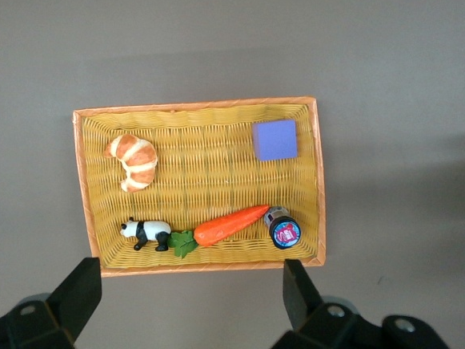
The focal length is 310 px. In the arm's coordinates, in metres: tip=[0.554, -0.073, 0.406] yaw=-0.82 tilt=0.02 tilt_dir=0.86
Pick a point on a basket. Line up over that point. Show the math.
Basket: pixel (211, 176)
Where the gripper would land: (206, 178)
Error right in the picture: about 0.009 m
Error up in the picture: about 0.002 m
Picture right, in the arm's axes = (cos(yaw), sin(yaw)) = (cos(-0.82), sin(-0.82)) = (0.682, -0.731)
Picture up, in the arm's axes = (-sin(yaw), cos(yaw)) = (0.731, 0.682)
Move = error right * picture right + error up * picture up = 0.009 * (0.682, -0.731) + 0.002 * (0.731, 0.682) = (0.008, -0.005) m
Target = tip + move = (0.554, -0.073) + (0.008, -0.005) = (0.562, -0.078) m
Length of the move = sqrt(0.008^2 + (-0.005)^2) = 0.009 m
Lined up before the move (within 0.02 m)? 0.009 < 0.02, so yes
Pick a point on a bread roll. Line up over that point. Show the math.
Bread roll: pixel (137, 154)
Where the gripper would land: (206, 178)
Error right in the picture: about -0.113 m
Error up in the picture: about 0.048 m
Picture right, in the arm's axes = (cos(yaw), sin(yaw)) = (cos(-0.82), sin(-0.82)) = (0.682, -0.731)
Picture up, in the arm's axes = (-sin(yaw), cos(yaw)) = (0.731, 0.682)
Move = error right * picture right + error up * picture up = -0.113 * (0.682, -0.731) + 0.048 * (0.731, 0.682) = (-0.042, 0.115) m
Target = tip + move = (0.554, -0.073) + (-0.042, 0.115) = (0.512, 0.042) m
Length of the move = sqrt((-0.042)^2 + 0.115^2) = 0.122 m
Lined up before the move (within 0.02 m)? 0.122 >= 0.02, so no
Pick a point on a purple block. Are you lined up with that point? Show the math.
Purple block: pixel (275, 142)
Where the gripper would land: (206, 178)
Error right in the picture: about 0.113 m
Error up in the picture: about 0.064 m
Picture right, in the arm's axes = (cos(yaw), sin(yaw)) = (cos(-0.82), sin(-0.82)) = (0.682, -0.731)
Picture up, in the arm's axes = (-sin(yaw), cos(yaw)) = (0.731, 0.682)
Move = error right * picture right + error up * picture up = 0.113 * (0.682, -0.731) + 0.064 * (0.731, 0.682) = (0.124, -0.039) m
Target = tip + move = (0.554, -0.073) + (0.124, -0.039) = (0.678, -0.112) m
Length of the move = sqrt(0.124^2 + (-0.039)^2) = 0.130 m
Lined up (within 0.02 m)? 0.130 >= 0.02, so no
